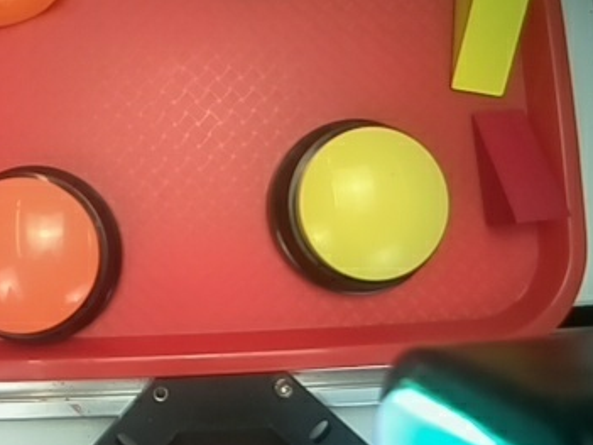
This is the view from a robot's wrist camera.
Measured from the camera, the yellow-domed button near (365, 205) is 26.2 centimetres away.
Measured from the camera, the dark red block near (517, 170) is 31.2 centimetres away.
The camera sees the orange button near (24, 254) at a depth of 22.7 centimetres.
